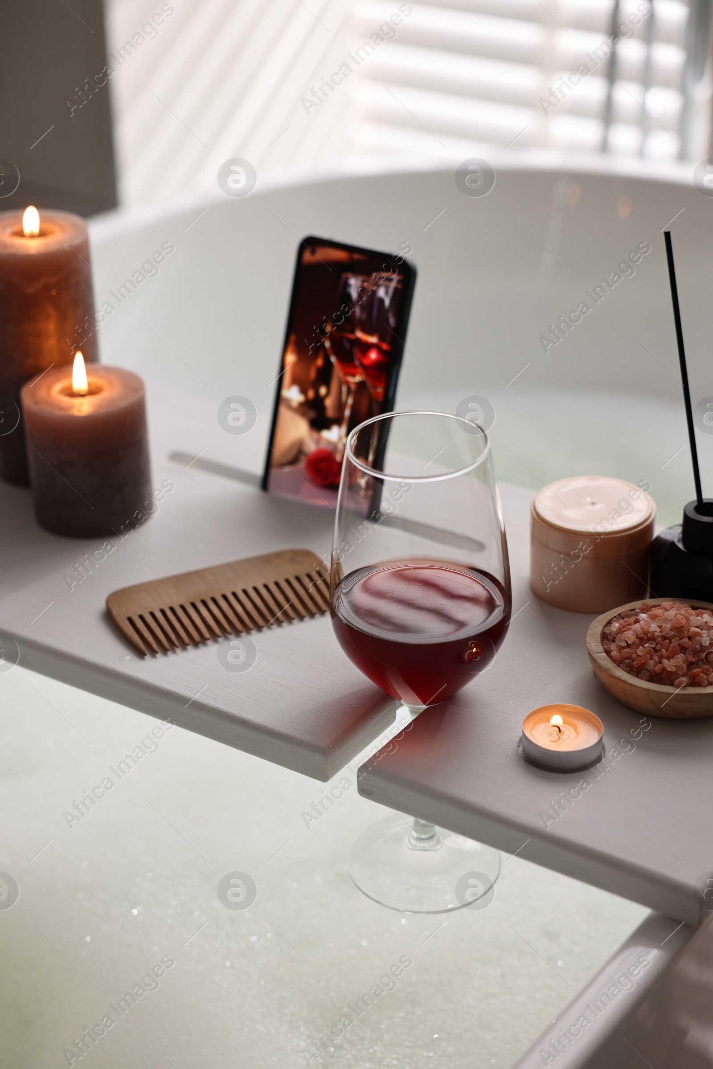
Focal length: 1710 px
The real-world width of the smartphone seen at (x=335, y=361) is close to 6 cm.
From one end to the other, the glass of red wine seen at (x=420, y=617) is roughly 21 cm.
From the viewpoint of this photo, the smartphone seen at (x=335, y=361) is 90 cm away.
